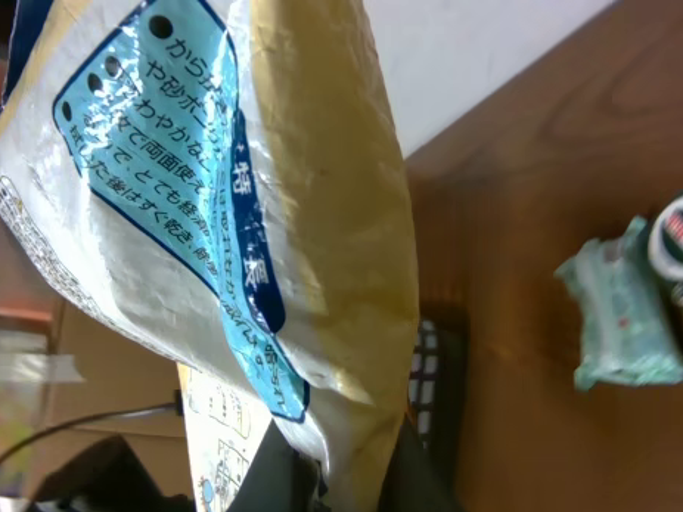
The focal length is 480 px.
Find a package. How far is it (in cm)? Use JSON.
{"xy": [632, 356], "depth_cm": 33.6}
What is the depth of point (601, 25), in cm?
46.8
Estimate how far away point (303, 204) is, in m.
0.071
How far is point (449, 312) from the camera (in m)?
0.678
